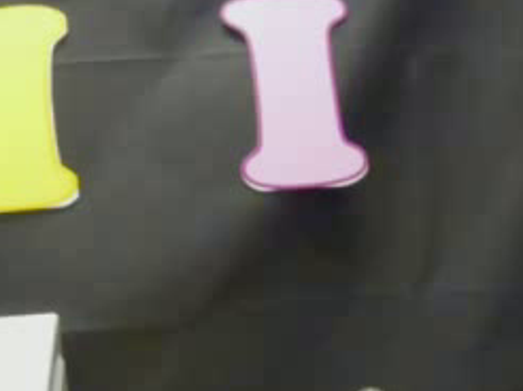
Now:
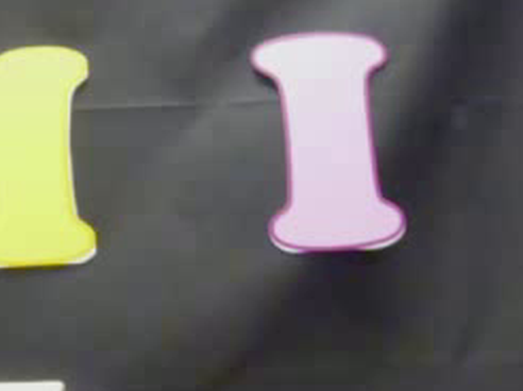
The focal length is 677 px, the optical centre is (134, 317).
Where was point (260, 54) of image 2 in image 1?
[228, 10]
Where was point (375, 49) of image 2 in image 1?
[336, 6]
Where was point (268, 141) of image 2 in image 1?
[238, 90]
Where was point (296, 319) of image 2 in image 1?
[268, 254]
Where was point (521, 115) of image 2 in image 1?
[473, 66]
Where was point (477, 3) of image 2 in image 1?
out of view
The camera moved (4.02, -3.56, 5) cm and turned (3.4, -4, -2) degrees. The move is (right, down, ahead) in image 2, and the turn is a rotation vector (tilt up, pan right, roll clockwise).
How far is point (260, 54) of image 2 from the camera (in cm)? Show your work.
In image 1: (228, 10)
Lens distortion: too large to triangulate
Estimated depth ≈ 75.7 cm
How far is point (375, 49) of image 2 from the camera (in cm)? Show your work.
In image 1: (336, 6)
Lens distortion: too large to triangulate
Estimated depth ≈ 74.3 cm
